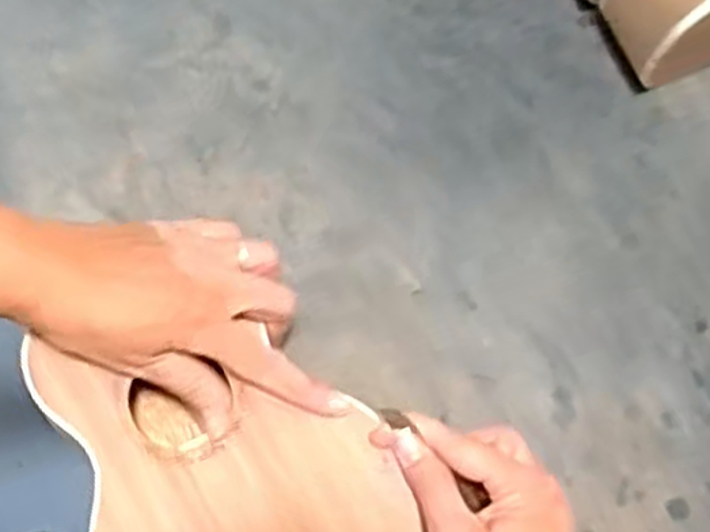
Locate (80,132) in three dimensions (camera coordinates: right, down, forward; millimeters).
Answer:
(-174, -85, 595)

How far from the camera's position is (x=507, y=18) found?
661mm

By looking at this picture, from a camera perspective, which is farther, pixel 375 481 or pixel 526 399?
pixel 526 399

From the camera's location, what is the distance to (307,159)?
0.62 m

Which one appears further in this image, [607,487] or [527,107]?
[527,107]

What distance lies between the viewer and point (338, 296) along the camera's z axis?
59.6cm

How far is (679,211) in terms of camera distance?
63.9cm

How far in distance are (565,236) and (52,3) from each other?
363 mm

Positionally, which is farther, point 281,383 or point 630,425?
point 630,425

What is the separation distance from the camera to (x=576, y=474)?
0.58 metres

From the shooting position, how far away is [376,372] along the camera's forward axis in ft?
1.93

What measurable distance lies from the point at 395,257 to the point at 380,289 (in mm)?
24

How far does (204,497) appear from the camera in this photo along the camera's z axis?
48.2 cm

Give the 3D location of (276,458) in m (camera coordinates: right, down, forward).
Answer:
(-0.042, 0.102, 0.498)

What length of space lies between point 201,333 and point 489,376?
20.2cm

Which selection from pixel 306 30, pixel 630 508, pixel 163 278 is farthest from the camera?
pixel 306 30

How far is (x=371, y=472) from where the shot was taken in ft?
1.66

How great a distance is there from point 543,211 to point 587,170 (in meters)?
0.04

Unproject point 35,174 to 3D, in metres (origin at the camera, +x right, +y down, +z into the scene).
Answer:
(-0.199, -0.057, 0.580)

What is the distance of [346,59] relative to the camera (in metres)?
0.64

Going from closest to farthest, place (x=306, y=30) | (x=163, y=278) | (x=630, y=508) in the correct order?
(x=163, y=278) < (x=630, y=508) < (x=306, y=30)

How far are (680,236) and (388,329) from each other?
194mm

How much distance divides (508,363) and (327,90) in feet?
0.68
